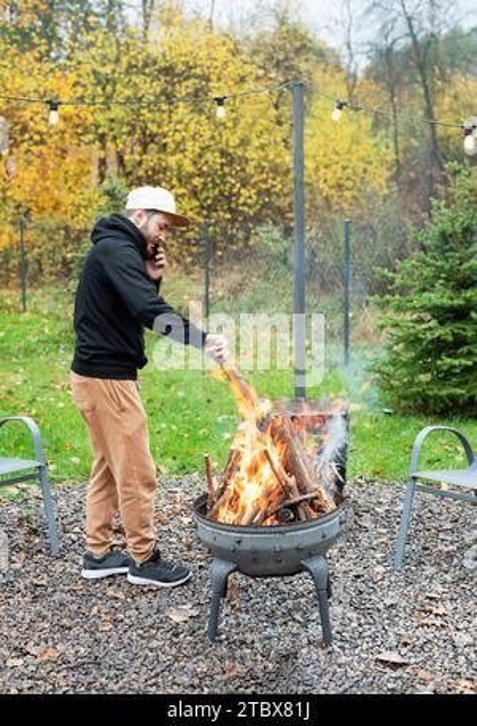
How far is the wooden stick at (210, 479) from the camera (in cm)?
348.4
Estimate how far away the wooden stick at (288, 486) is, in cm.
316.2
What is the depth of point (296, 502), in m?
3.092
